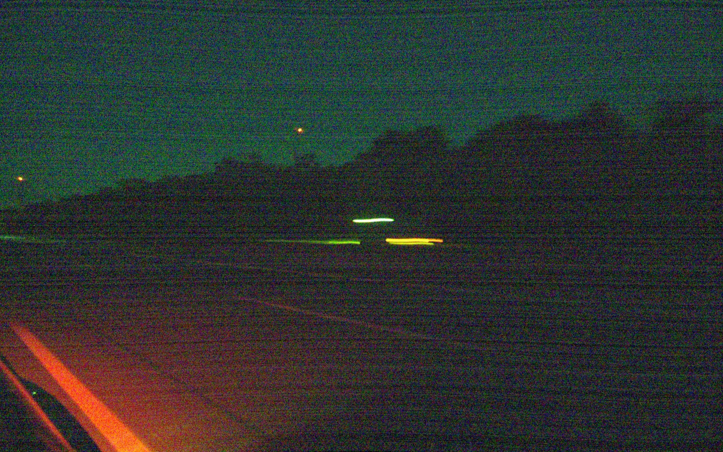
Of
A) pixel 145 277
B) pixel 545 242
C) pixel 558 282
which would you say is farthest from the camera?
pixel 545 242

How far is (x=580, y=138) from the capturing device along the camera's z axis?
181ft

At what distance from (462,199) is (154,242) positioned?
36053 mm

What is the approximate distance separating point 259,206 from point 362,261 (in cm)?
6024

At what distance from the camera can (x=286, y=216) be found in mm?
67202

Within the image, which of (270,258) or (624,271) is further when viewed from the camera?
(270,258)

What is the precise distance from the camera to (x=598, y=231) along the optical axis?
26.2 m

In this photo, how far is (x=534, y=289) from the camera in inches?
325

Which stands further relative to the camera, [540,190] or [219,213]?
[219,213]

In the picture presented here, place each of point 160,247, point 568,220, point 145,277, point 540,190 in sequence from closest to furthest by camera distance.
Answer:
point 145,277
point 160,247
point 568,220
point 540,190

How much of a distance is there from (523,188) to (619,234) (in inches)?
709

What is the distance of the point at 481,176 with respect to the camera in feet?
147

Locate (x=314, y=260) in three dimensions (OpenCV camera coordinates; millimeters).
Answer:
(-1477, 1230, 13495)

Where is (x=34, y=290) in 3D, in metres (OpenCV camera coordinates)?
(-7.88, 1.56, 9.20)

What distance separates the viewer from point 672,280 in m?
7.06

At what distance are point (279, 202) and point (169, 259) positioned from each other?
5705 centimetres

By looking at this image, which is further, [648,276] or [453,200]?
[453,200]

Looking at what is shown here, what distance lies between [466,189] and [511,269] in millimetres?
39024

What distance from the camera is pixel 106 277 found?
11307 mm

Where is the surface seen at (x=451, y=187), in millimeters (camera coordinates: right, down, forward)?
(13804, -5257, 54150)

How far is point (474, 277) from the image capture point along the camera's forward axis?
942cm

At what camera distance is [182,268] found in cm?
1368

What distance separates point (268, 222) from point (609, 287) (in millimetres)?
63523
